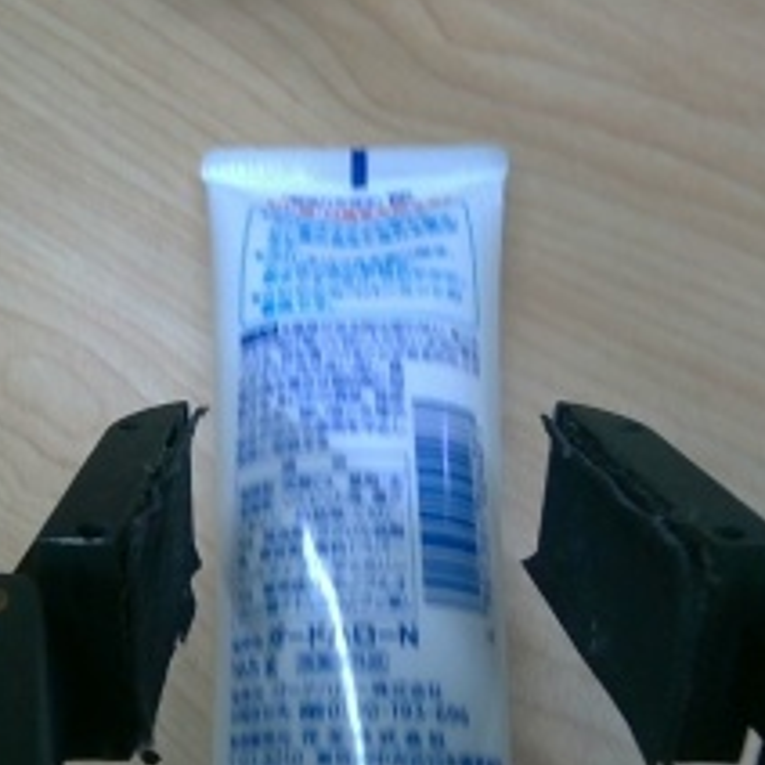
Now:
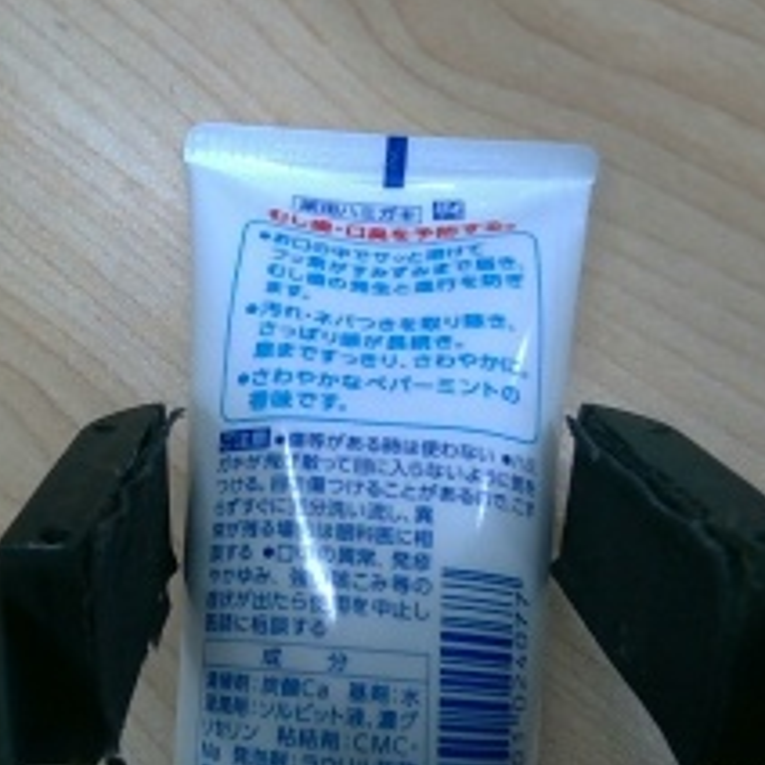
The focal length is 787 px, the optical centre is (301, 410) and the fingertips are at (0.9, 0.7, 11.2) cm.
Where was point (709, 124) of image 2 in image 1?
[589, 138]
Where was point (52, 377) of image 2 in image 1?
[101, 343]
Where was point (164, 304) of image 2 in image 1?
[188, 284]
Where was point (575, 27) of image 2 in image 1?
[483, 81]
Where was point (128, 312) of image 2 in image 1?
[159, 291]
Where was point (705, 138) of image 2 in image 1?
[588, 147]
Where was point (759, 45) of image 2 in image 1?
[619, 85]
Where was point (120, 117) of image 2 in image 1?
[150, 160]
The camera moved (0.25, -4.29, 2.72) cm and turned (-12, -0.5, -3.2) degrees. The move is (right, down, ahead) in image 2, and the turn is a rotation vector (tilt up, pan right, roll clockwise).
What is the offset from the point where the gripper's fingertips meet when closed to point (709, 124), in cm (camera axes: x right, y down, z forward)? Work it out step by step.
Match in image 1: (589, 138)
Lens distortion: small
Without the rotation = (589, 138) rotated by (12, 0.5, 3.2) degrees = (648, -46)
Shift in y = -46 - 124 = -170 px
Pixels from centre = -46 - 410 = -456 px
Depth = (focal length × move down - pixels from centre × move ahead) / shift = (787 × (-4.29) - (-456) × 2.72) / (-170) = (-3376.23 - (-1240.32)) / (-170) = -2135.91 / (-170) = 12.6 cm
Right of the camera = (x - centre x) × depth / focal length = (709 - 301) × 12.6 / 787 = 6.5 cm
Down from the camera = (y - centre y) × depth / focal length = (124 - 410) × 12.6 / 787 = -4.6 cm
From the fingertips = (right, down, depth) - fingertips = (6.5, -4.6, 12.6) - (0.9, 0.7, 11.2) = (5.6, -5.3, 1.4) cm
Would closing now pinch that exact spot? no
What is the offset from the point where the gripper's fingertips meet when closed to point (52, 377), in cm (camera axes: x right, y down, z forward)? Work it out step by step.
Match in image 1: (101, 343)
Lens distortion: small
Without the rotation = (101, 343) rotated by (12, 0.5, 3.2) degrees = (109, 160)
Shift in y = 160 - 377 = -217 px
Pixels from centre = 160 - 410 = -250 px
Depth = (focal length × move down - pixels from centre × move ahead) / shift = (787 × (-4.29) - (-250) × 2.72) / (-217) = (-3376.23 - (-680)) / (-217) = -2696.23 / (-217) = 12.4 cm
Right of the camera = (x - centre x) × depth / focal length = (52 - 301) × 12.4 / 787 = -3.9 cm
Down from the camera = (y - centre y) × depth / focal length = (377 - 410) × 12.4 / 787 = -0.5 cm
From the fingertips = (right, down, depth) - fingertips = (-3.9, -0.5, 12.4) - (0.9, 0.7, 11.2) = (-4.8, -1.2, 1.2) cm
Would closing now pinch that exact spot? maybe
